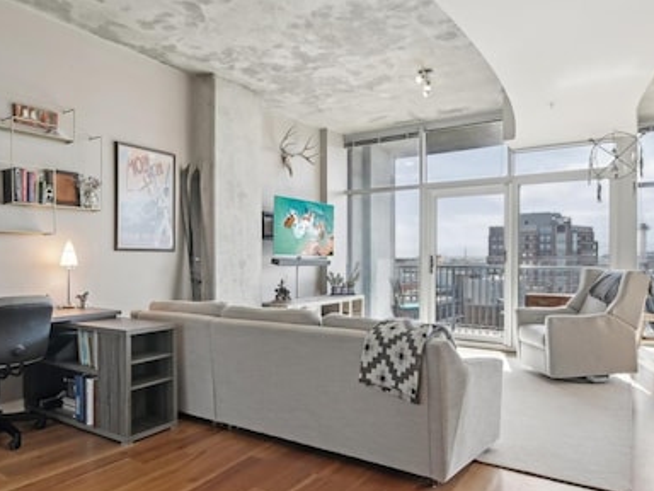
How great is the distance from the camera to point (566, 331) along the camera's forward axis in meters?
4.28

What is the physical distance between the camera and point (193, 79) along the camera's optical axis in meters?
4.94

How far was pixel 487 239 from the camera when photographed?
6.44m

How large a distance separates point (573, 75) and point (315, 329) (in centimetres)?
281

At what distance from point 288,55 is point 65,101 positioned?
1887 mm

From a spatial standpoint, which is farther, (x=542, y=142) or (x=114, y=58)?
(x=542, y=142)

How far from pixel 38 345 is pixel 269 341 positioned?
1397mm

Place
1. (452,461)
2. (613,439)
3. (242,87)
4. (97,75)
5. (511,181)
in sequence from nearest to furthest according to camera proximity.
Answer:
(452,461)
(613,439)
(97,75)
(242,87)
(511,181)

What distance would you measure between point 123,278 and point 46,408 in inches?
48.1

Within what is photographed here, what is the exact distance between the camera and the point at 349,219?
7309 mm

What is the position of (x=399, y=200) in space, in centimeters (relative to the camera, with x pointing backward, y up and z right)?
(-706, 63, 102)

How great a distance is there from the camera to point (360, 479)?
7.90 feet

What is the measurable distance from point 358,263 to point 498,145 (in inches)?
97.2

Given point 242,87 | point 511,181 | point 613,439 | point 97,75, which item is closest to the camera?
point 613,439

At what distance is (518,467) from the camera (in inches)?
100

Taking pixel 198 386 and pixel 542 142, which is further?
pixel 542 142

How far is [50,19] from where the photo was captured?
3726mm

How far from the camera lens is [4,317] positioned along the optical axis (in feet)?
8.82

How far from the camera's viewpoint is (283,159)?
20.5 feet

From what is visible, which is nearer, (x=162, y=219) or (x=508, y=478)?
(x=508, y=478)

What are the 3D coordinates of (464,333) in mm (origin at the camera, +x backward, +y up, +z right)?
(-6590, -1183, 1831)

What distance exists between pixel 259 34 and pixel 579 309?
400cm

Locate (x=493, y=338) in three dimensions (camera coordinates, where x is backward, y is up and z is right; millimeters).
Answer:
(-6352, -1206, 2137)
